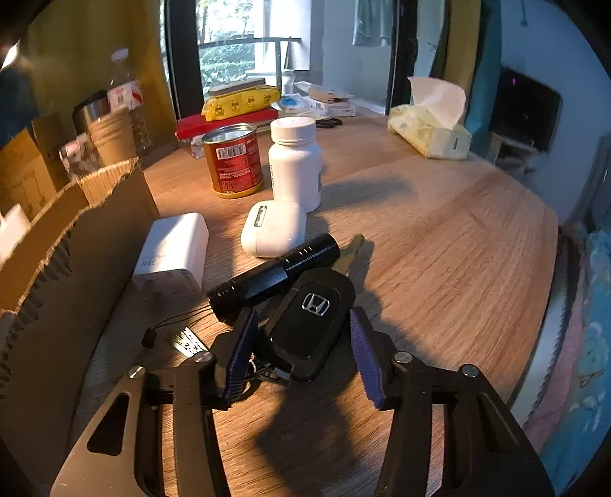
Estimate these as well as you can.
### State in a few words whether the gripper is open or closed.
The gripper is open.

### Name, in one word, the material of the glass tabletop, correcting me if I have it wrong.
Wood

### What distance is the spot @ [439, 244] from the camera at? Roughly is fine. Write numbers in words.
one hundred seventy-one millimetres

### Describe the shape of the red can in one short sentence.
The red can is a cylinder.

